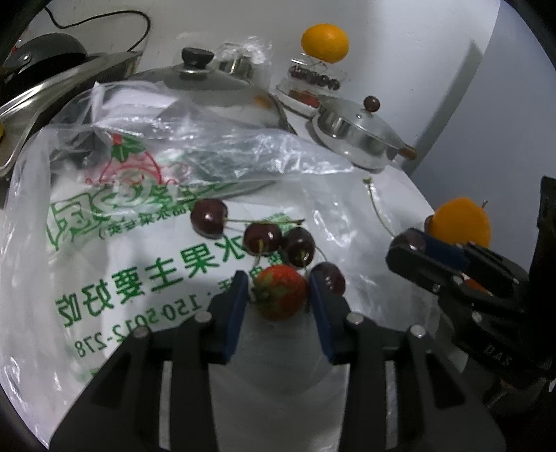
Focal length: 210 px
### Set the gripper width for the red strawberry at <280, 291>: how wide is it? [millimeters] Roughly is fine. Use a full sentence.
The red strawberry at <280, 291> is roughly 33 mm across.

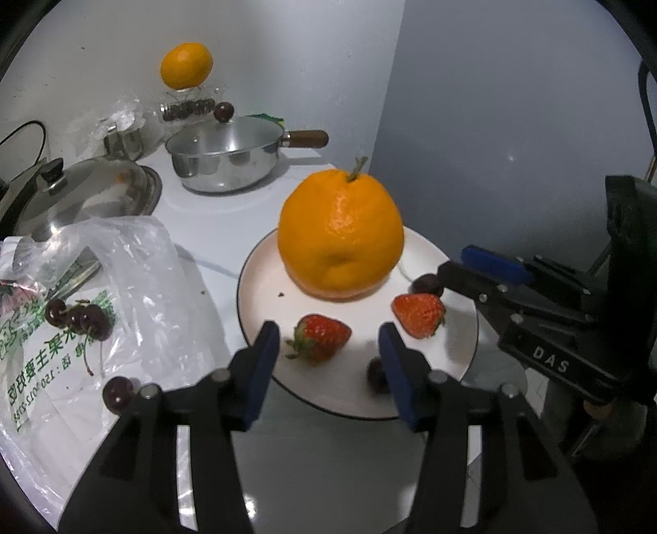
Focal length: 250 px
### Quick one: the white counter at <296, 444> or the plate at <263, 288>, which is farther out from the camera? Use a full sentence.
Of the plate at <263, 288> and the white counter at <296, 444>, the one farther from the camera is the plate.

